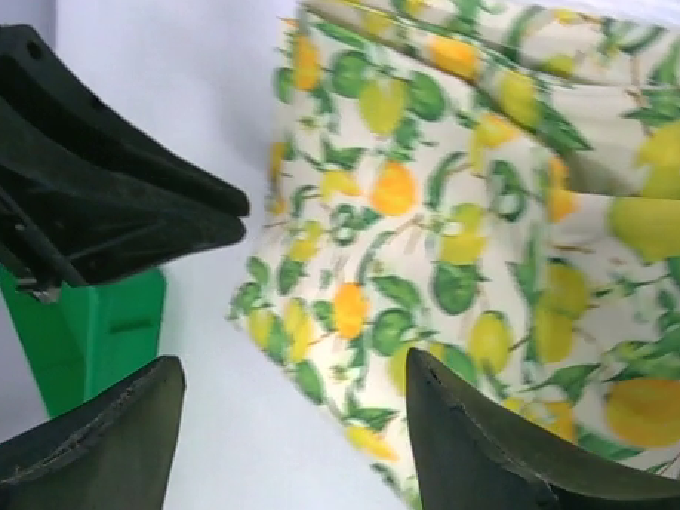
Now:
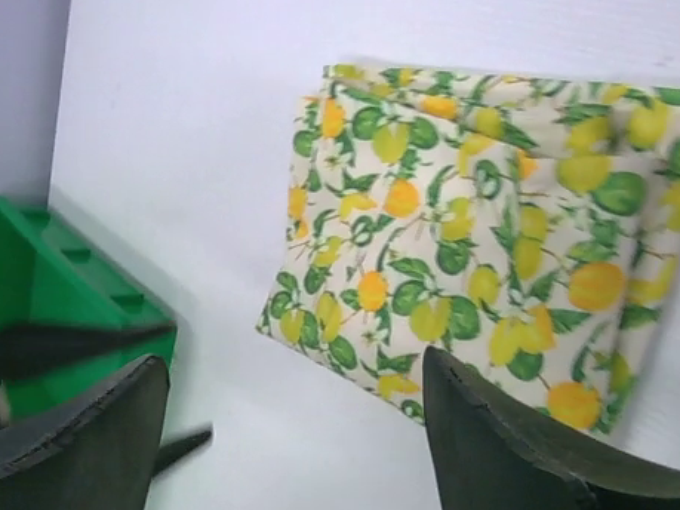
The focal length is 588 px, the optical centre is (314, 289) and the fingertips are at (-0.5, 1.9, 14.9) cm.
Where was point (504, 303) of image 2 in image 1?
[515, 377]
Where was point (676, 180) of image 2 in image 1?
out of view
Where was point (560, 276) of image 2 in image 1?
[599, 377]
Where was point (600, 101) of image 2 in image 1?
out of view
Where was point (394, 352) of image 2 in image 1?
[368, 400]
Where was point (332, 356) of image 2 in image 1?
[299, 382]
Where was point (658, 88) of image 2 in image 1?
out of view
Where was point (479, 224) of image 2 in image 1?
[492, 250]
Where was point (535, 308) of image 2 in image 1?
[557, 405]
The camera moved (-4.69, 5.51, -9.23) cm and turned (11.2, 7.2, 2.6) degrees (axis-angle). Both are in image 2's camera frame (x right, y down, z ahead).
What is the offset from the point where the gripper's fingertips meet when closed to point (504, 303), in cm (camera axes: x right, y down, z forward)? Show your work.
Same point in image 1: (515, 377)
Lens distortion: small
With the camera's turn undone = (515, 377) rotated by (-11.2, -7.2, -2.6) degrees = (449, 486)
Shift in y = 486 − 303 = 183 px
Pixels from centre = 486 − 289 = 197 px
Depth = (focal length × move down − pixels from centre × move ahead) ÷ shift = (588 × 5.51 − 197 × (-9.23)) ÷ 183 = (3239.88 − (-1818.31)) ÷ 183 = 5058.19 ÷ 183 = 27.6 cm
Right of the camera = (x − centre x) × depth ÷ focal length = (504 − 314) × 27.6 ÷ 588 = 8.9 cm
Down from the camera = (y − centre y) × depth ÷ focal length = (303 − 289) × 27.6 ÷ 588 = 0.7 cm
Offset = (right, down, depth) − fingertips = (8.9, 0.7, 27.6) − (-0.5, 1.9, 14.9) = (9.4, -1.2, 12.7) cm
Between the fingers? no
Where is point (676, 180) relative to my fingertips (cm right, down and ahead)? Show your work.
Same point in image 1: out of view, so can't triangulate
Estimated depth ≈ 22.8 cm
Right of the camera ≈ 14.2 cm
Down from the camera ≈ -4.3 cm
Offset = (right, down, depth) − fingertips = (14.2, -4.3, 22.8) − (-0.5, 1.9, 14.9) = (14.7, -6.2, 7.9) cm
Between the fingers? no
